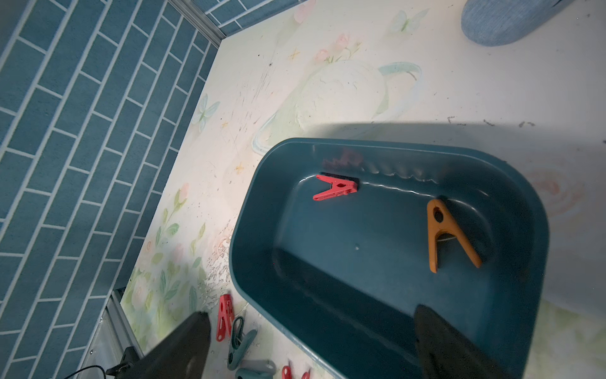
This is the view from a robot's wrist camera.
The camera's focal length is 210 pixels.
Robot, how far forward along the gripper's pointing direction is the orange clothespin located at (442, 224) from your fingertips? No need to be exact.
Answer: 0.09 m.
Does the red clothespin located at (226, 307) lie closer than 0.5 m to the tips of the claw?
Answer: Yes.
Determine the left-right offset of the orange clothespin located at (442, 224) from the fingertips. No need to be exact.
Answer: 0.12 m to the right.
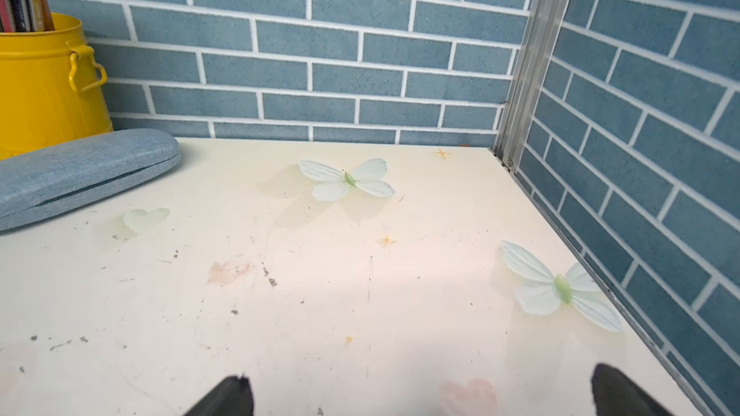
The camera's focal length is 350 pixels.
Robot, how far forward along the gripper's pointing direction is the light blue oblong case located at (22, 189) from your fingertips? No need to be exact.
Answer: 0.18 m.
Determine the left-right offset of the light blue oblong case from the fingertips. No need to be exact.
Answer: 0.30 m to the left.
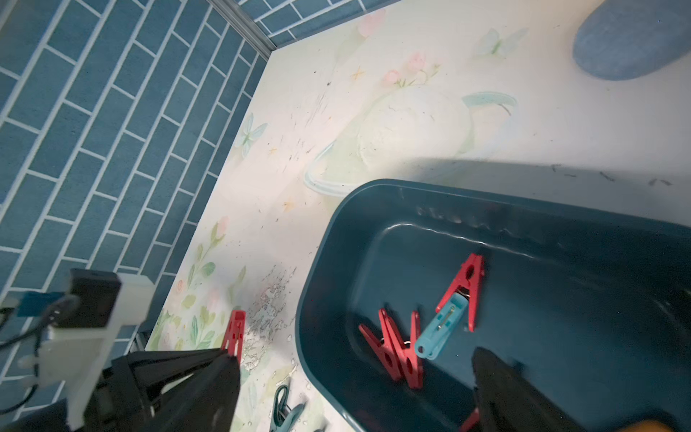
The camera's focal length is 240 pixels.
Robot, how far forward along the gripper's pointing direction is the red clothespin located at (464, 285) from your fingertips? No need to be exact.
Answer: 0.09 m.
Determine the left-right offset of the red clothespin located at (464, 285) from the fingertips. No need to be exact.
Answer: 0.09 m to the right.
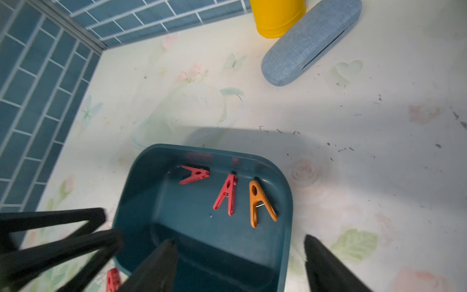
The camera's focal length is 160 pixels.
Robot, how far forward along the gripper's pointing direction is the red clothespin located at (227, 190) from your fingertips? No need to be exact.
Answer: 0.14 m.
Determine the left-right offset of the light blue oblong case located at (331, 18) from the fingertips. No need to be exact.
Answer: 0.14 m to the right.
